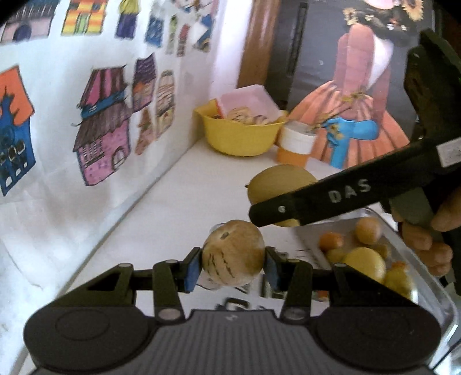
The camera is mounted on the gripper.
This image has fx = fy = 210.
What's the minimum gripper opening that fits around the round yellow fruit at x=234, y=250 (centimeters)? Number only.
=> 4.1
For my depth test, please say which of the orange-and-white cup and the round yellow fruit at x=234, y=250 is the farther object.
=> orange-and-white cup
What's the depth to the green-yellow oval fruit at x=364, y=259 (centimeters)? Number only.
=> 20.1
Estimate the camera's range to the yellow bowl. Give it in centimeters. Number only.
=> 43.2
